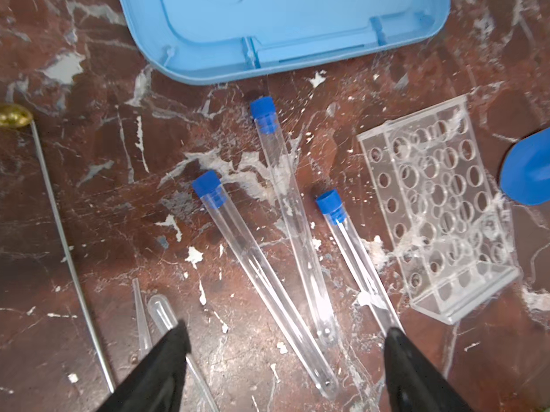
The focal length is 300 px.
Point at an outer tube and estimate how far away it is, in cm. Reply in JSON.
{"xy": [263, 110], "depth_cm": 19.3}
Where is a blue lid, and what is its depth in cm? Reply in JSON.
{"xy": [240, 4], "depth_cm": 19.8}
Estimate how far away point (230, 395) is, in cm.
18.4
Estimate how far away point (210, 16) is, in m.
0.191
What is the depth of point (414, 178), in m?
0.239
